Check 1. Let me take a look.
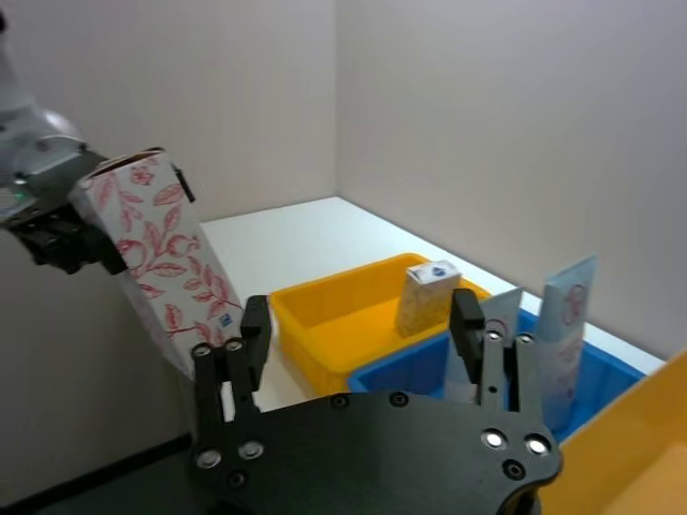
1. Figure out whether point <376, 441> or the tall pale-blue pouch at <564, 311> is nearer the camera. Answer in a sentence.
The nearer one is point <376, 441>.
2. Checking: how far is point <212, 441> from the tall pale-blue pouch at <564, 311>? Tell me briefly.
~313 millimeters
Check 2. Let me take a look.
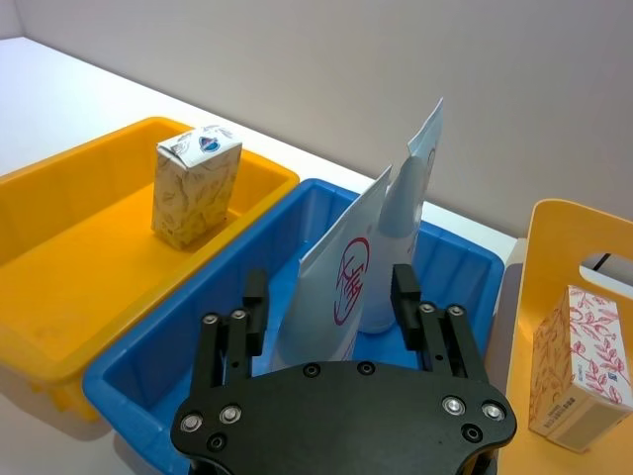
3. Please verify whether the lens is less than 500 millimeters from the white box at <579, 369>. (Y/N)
Y
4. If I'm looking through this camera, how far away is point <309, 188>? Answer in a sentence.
I'd say 345 millimeters.
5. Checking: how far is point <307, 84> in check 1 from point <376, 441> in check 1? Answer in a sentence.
I get 959 millimeters.
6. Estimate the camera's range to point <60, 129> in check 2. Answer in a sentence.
It's roughly 459 millimeters from the lens.
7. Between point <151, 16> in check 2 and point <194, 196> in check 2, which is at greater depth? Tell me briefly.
Probably point <151, 16> in check 2.
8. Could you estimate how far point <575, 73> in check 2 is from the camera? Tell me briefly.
Depth: 343 millimeters.
